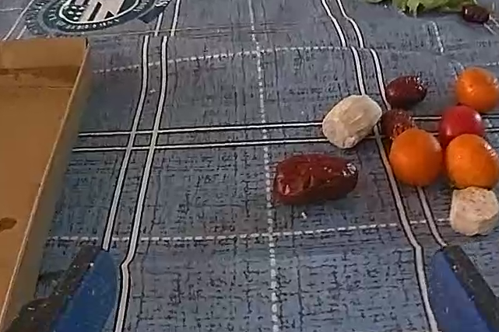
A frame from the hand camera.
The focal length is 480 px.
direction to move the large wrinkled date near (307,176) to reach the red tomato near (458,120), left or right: right
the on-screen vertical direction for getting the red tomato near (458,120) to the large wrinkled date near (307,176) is down
